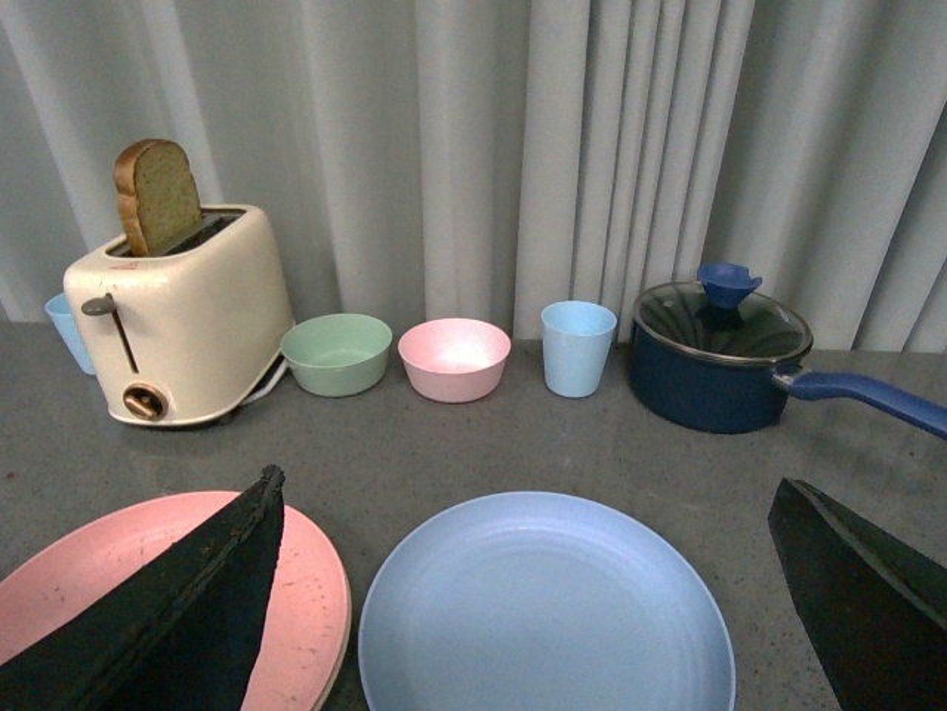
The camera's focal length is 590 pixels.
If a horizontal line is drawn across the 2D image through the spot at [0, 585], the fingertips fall above it.
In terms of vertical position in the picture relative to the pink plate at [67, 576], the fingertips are further up.
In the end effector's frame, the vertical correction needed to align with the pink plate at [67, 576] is 25.1 cm down.
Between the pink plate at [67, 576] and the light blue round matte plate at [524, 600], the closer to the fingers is the light blue round matte plate.
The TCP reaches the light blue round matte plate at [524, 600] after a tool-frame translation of 2.6 cm to the right, 27.1 cm down and 19.0 cm forward.
